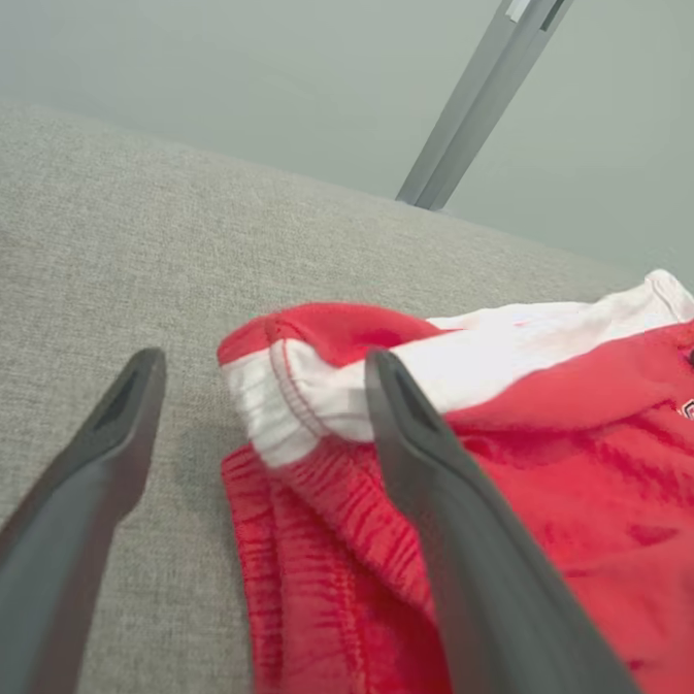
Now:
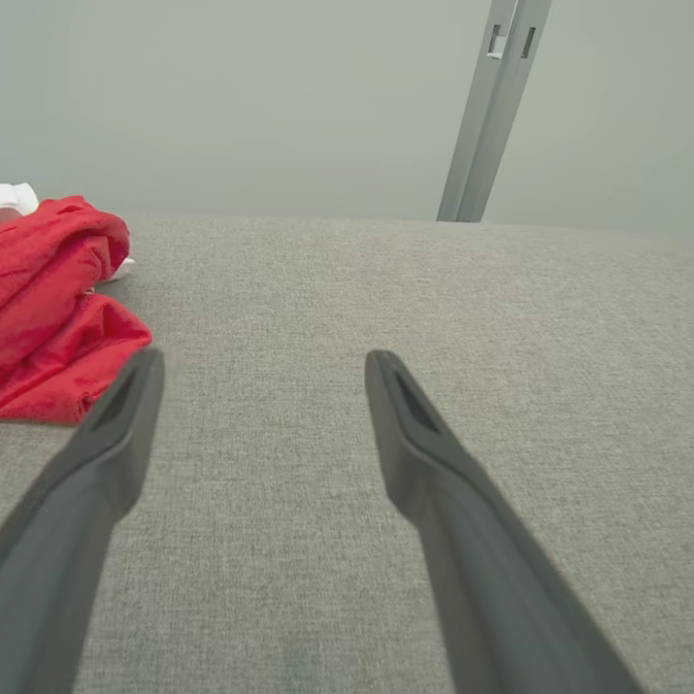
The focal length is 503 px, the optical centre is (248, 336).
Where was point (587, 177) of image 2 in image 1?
[562, 186]
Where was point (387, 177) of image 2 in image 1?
[356, 132]
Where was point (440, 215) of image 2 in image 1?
[403, 191]
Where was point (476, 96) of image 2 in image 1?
[480, 60]
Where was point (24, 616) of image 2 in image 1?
on the gripper
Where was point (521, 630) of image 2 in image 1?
on the gripper
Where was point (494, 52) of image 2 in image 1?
[512, 11]
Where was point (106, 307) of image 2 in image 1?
out of view
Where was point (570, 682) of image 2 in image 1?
on the gripper
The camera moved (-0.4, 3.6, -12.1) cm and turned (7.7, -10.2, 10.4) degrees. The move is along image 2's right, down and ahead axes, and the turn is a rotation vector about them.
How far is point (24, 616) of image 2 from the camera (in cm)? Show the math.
Match in image 1: it moves with the camera, so can't triangulate
Depth by eye ≈ 6.0 cm
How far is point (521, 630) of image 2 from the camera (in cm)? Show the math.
Match in image 1: it moves with the camera, so can't triangulate
Depth by eye ≈ 5.5 cm
